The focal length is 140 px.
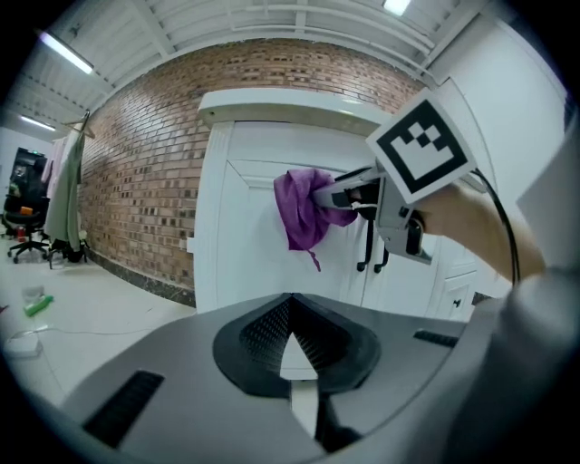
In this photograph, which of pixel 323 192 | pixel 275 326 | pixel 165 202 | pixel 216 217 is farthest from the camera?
pixel 165 202

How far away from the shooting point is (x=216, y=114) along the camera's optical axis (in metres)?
0.20

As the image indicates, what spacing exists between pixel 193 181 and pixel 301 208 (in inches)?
31.17

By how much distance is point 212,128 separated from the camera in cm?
22.5

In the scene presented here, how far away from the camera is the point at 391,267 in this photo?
0.804 feet

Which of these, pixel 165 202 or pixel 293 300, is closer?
pixel 293 300

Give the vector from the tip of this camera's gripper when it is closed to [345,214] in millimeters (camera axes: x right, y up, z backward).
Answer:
(74, 75, -85)

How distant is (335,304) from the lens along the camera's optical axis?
0.09 m

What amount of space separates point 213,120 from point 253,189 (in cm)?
18.2

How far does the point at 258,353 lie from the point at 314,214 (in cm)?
18.5

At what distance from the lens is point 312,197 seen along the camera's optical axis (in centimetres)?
20.2

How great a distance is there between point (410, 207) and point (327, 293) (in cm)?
20.7

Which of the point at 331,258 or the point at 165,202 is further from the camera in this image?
the point at 165,202

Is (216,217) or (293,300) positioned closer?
(293,300)

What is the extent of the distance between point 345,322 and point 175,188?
997 mm

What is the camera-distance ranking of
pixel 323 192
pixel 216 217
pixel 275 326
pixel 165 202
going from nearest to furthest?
1. pixel 275 326
2. pixel 323 192
3. pixel 216 217
4. pixel 165 202

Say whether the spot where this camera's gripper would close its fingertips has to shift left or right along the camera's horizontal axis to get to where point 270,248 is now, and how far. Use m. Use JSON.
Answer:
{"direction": "left", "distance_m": 0.044}

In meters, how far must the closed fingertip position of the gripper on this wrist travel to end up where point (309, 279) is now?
0.14

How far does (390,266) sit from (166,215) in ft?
3.54

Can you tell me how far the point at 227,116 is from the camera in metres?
0.21

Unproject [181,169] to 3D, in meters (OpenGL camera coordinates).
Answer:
(-0.669, 0.369, -0.669)

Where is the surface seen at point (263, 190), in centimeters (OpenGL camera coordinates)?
(-4.9, 6.8, -23.6)

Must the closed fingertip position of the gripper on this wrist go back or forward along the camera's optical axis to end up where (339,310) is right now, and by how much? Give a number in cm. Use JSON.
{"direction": "back", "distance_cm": 3.3}

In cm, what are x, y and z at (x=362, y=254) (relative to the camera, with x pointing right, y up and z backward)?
(13.8, -4.8, -24.2)

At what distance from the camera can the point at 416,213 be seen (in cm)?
11.2

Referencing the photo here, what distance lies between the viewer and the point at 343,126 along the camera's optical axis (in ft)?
0.73

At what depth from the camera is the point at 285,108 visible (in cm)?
19.5
